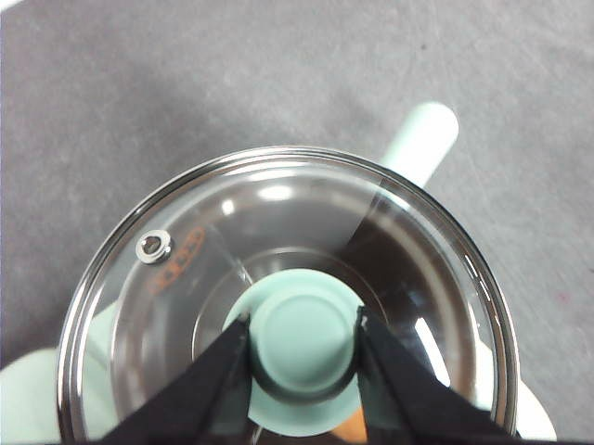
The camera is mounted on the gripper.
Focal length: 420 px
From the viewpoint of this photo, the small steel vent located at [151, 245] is 6.2 inches away.
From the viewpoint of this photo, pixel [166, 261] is 6.4 inches away.
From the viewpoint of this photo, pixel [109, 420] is 5.8 inches away.
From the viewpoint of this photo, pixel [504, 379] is 6.1 inches away.
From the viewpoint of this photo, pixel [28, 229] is 13.2 inches away.
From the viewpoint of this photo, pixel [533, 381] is 12.6 inches away.
